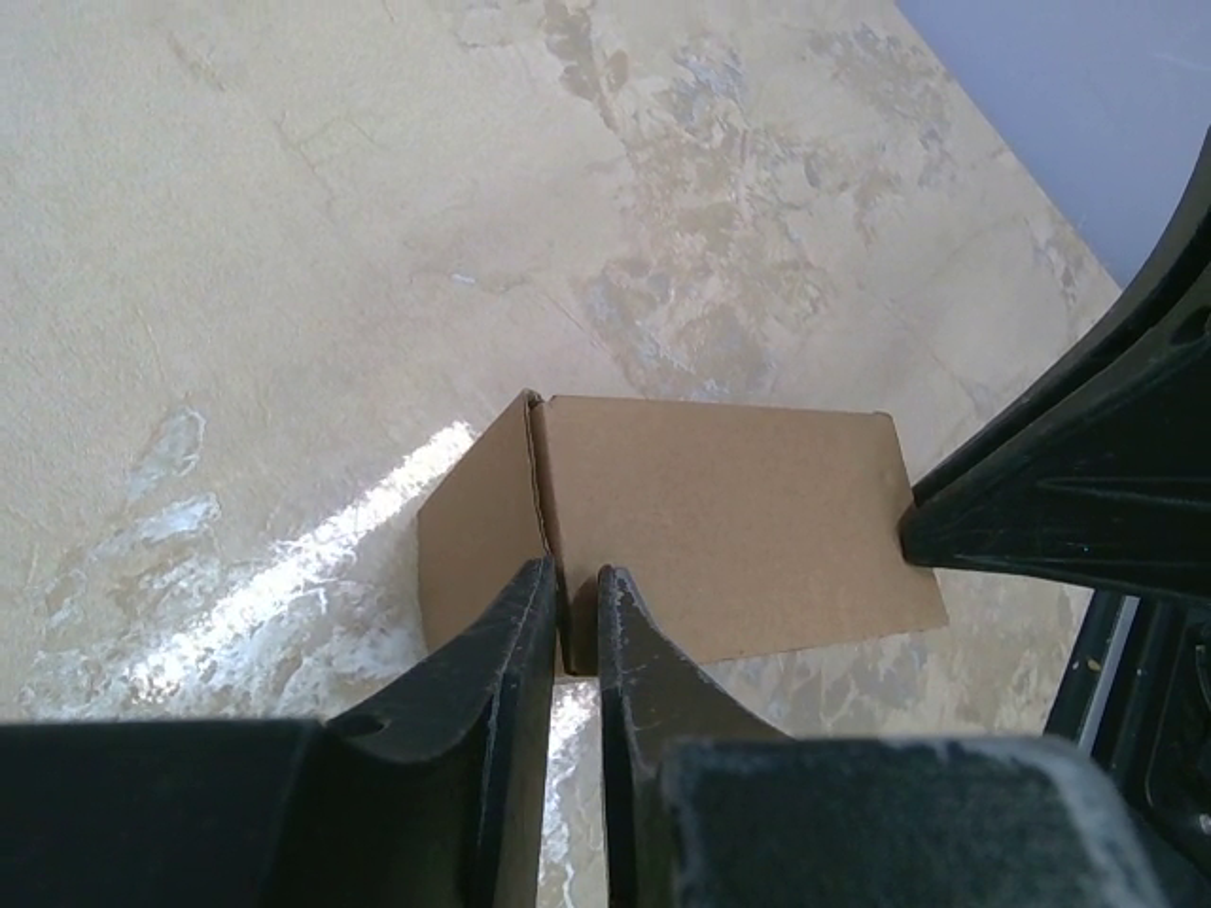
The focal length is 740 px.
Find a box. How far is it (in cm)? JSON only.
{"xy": [750, 519], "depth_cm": 17.2}
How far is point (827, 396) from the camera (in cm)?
35.0
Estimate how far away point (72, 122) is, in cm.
23.2
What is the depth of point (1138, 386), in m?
0.154
